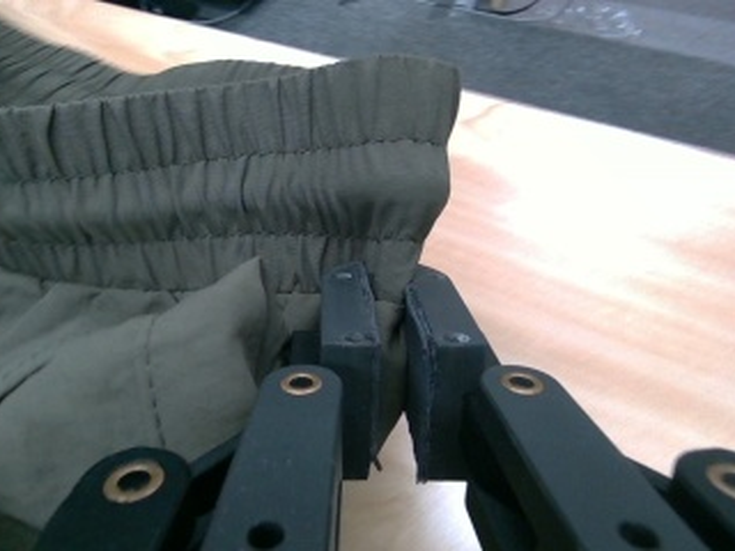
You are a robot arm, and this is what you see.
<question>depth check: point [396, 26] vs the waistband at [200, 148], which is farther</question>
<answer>point [396, 26]</answer>
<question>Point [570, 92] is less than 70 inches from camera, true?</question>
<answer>yes</answer>
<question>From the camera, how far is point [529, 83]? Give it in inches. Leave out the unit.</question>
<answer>47.8</answer>
